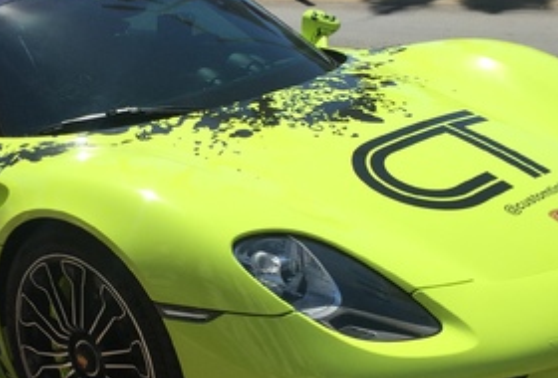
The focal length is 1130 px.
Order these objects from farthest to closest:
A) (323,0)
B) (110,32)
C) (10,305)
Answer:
(323,0) → (110,32) → (10,305)

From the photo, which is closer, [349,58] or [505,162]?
[505,162]

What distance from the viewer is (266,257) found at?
106 inches

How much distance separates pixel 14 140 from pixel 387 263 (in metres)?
1.25

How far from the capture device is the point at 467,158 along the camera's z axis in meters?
3.21

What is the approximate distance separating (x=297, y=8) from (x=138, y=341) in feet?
30.1

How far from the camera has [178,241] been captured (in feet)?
8.89

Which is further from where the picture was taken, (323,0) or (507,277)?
(323,0)

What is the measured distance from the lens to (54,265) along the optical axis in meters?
2.99

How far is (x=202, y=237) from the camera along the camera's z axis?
8.84ft

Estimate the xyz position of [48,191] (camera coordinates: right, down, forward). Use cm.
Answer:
(-62, 1, 300)

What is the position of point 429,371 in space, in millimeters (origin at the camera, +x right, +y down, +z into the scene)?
(325, 398, 2531)

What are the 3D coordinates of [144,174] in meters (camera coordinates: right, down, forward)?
(-0.35, -0.04, 2.95)

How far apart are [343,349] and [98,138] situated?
1.09 metres

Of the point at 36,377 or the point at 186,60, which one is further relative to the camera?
the point at 186,60

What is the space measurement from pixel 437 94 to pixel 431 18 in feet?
22.3

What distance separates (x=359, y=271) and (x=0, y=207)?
107 cm

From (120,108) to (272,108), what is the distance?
0.46m

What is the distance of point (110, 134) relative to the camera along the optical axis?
3275 mm

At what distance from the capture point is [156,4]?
3.98m

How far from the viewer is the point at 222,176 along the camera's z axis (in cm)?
294

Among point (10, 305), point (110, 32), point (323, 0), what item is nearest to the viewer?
point (10, 305)

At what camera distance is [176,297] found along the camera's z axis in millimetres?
2673
